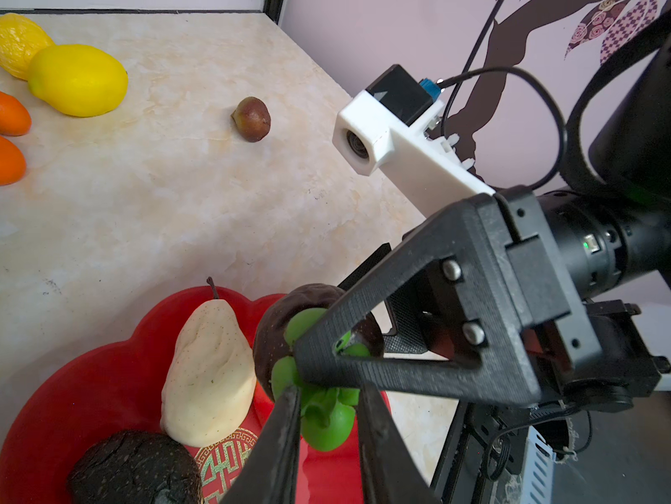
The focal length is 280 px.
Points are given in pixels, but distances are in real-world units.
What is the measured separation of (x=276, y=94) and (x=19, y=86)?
32.1cm

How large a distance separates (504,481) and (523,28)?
1.886ft

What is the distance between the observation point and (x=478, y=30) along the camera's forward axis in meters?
0.466

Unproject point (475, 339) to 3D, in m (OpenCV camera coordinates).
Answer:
(0.047, 0.028, 0.098)

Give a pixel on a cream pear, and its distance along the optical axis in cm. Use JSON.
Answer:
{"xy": [210, 370], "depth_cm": 18.8}

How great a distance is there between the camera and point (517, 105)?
1.595ft

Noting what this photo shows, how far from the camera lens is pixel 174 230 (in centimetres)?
29.1

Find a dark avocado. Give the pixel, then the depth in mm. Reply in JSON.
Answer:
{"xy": [134, 469], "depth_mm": 162}

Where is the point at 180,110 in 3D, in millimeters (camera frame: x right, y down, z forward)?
(-212, -181, 370)

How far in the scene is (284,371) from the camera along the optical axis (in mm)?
111

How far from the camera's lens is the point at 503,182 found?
0.563 metres

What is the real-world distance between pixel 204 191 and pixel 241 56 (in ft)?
1.002

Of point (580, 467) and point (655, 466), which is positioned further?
point (655, 466)

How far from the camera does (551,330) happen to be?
104 mm

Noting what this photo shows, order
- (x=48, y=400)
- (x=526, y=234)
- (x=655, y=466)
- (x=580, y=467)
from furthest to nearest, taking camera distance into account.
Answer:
(x=655, y=466), (x=580, y=467), (x=48, y=400), (x=526, y=234)

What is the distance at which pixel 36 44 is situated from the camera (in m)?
0.275

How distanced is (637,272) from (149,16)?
649 mm

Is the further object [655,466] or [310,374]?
[655,466]

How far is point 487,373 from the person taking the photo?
3.83 inches
